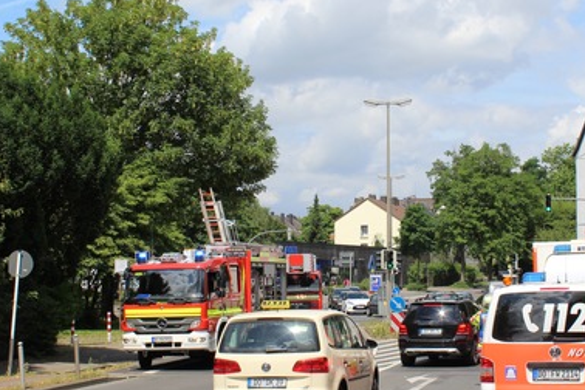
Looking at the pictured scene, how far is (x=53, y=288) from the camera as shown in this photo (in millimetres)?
30901

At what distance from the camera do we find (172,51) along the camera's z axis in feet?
157

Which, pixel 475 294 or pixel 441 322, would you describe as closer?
pixel 441 322

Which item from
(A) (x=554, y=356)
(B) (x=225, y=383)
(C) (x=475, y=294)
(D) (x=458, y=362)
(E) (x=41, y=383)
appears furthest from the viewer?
(C) (x=475, y=294)

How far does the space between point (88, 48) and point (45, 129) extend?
66.3 ft

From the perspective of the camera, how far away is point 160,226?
154 feet

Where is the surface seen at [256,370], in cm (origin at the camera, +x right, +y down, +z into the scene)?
(-47, 228, 1400)

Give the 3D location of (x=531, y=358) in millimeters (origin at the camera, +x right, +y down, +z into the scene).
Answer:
(2665, 1820, 11864)

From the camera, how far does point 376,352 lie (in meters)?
31.4

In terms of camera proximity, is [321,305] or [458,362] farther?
[321,305]

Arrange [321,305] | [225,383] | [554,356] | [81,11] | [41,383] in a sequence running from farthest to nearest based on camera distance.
[81,11] → [321,305] → [41,383] → [225,383] → [554,356]

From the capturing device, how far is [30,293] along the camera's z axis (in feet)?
94.0

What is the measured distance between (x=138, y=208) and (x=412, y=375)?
23437mm

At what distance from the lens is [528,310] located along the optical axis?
1213 centimetres

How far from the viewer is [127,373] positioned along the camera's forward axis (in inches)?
998

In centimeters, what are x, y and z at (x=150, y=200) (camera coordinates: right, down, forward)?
(-580, 22, 4406)

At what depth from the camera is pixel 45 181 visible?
2839 centimetres

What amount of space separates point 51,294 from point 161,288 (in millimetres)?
6066

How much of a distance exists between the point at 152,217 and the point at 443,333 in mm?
22304

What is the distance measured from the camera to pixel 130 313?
84.1 ft

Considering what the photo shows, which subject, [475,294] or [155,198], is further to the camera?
[475,294]

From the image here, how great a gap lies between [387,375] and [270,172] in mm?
28380

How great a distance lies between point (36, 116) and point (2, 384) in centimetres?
856
